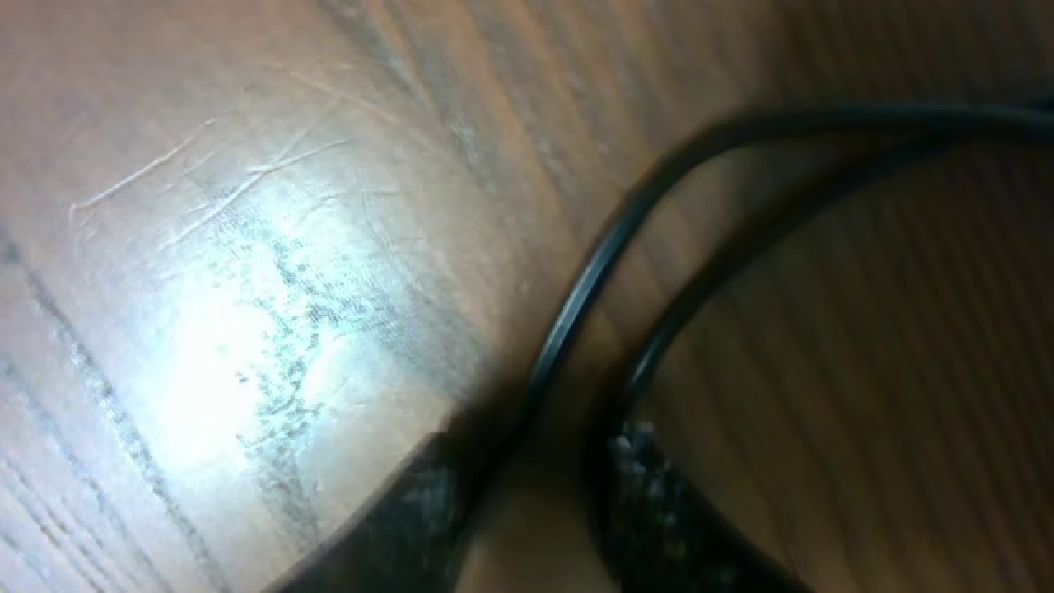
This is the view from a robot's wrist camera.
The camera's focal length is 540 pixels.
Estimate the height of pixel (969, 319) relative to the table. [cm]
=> 0.0
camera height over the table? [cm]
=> 8.9
